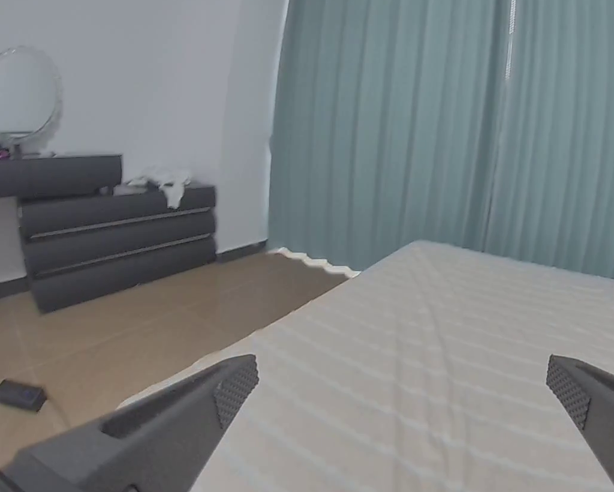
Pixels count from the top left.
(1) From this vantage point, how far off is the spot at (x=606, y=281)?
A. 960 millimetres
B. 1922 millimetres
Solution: A.
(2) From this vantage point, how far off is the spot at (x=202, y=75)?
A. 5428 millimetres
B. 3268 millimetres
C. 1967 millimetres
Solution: C.
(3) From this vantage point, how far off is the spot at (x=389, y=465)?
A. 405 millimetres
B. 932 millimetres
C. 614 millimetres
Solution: A.
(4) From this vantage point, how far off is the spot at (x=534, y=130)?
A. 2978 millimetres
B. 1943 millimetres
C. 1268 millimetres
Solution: C.
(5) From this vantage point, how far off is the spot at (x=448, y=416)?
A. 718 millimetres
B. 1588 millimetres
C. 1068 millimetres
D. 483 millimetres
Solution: D.
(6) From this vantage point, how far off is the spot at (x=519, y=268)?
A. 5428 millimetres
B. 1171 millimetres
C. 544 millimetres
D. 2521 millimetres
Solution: B.
